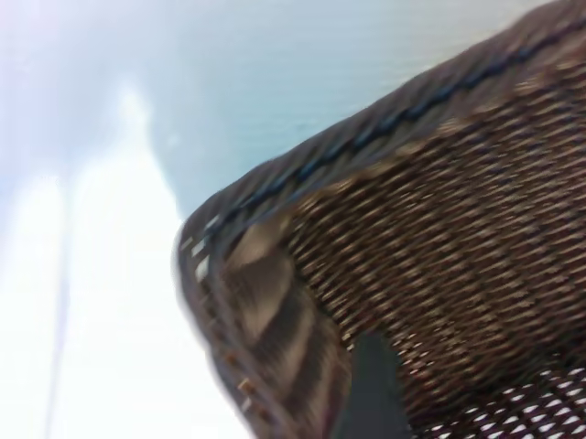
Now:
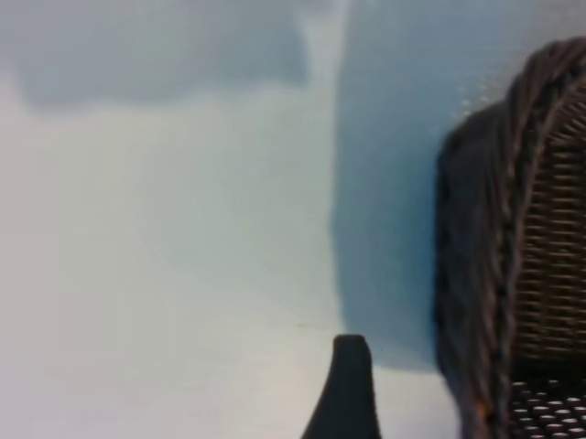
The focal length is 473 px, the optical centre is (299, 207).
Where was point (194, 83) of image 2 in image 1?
out of view
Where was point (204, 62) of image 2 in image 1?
out of view
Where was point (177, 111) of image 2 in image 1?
out of view
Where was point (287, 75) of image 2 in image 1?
out of view
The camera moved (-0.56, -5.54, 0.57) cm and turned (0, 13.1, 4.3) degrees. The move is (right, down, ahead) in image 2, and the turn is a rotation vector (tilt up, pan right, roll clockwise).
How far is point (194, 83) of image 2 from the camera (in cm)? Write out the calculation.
Match in image 1: out of view, so can't triangulate
Depth ≈ 20.5 cm
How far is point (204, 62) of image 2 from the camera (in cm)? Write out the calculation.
Match in image 1: out of view, so can't triangulate
Depth ≈ 20.5 cm
